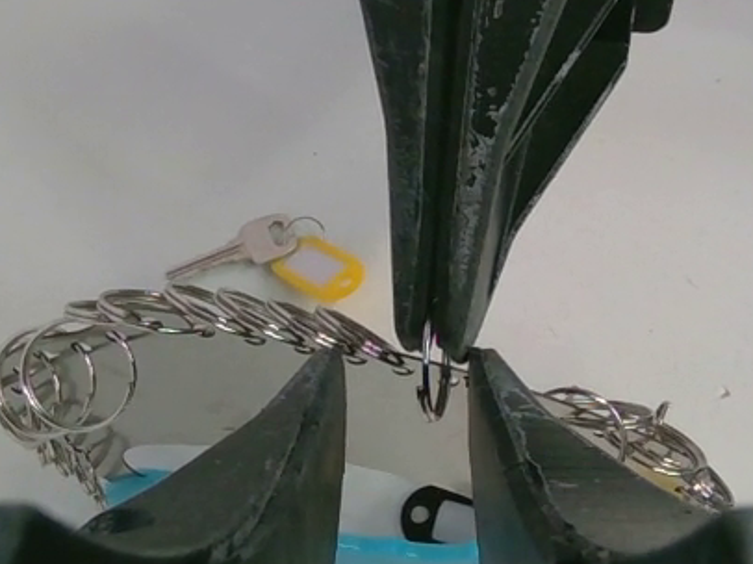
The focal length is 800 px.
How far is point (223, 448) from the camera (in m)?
0.098
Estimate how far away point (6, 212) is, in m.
0.339
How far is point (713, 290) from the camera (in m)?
0.305
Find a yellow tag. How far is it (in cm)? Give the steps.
Location: (319, 269)
Endpoints: (289, 254), (357, 288)
Size in the image = sqrt((357 - 289)**2 + (288 - 254)**2) = 76 px
Real size ~ 3.1 cm
Depth = focal length * real size / size in the image = 800 * 3.1 / 76 = 32.6 cm
